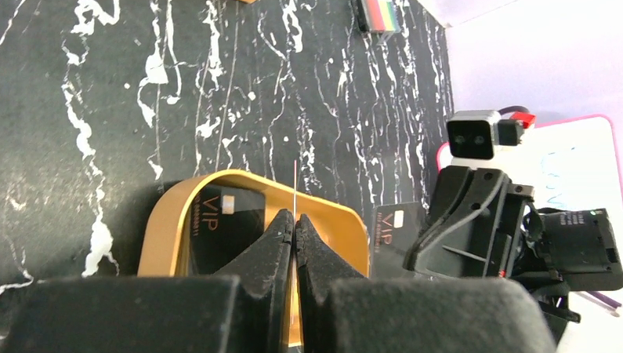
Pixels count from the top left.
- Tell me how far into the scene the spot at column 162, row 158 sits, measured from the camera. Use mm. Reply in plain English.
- In camera coordinates, the spot at column 162, row 158 has a depth of 204 mm.
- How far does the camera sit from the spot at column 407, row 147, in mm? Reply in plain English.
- The range from the camera to the spot at column 407, row 147 is 512 mm.
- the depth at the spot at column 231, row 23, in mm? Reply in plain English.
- The depth of the spot at column 231, row 23 is 261 mm.
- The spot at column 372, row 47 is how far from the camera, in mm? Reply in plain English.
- The spot at column 372, row 47 appears at a camera distance of 457 mm.
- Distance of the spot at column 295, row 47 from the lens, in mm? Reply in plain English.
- The depth of the spot at column 295, row 47 is 323 mm.
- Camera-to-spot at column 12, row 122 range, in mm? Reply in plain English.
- From the lens, the spot at column 12, row 122 is about 148 mm away.
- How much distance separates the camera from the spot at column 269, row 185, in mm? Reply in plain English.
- Seen from the camera, the spot at column 269, row 185 lies at a depth of 215 mm.
